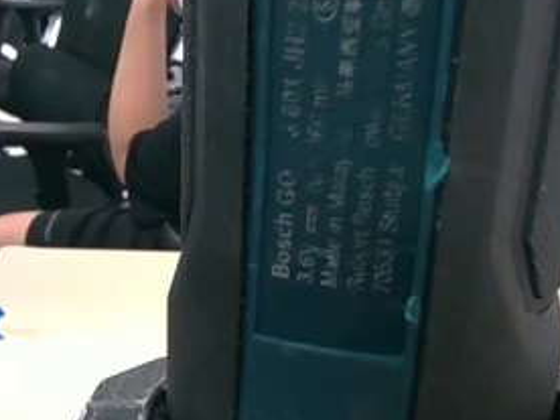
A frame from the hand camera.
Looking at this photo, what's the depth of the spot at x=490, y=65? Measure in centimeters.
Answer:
The camera is 5.7 centimeters from the spot at x=490, y=65.
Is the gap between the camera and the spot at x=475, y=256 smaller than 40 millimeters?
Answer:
no
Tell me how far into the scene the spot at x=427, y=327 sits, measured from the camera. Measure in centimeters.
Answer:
It's about 6.0 centimeters away.
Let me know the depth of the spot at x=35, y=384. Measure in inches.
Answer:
17.2 inches.
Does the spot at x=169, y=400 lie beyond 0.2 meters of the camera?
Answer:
no
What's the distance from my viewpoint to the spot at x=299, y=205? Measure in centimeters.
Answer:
Around 6.1 centimeters.
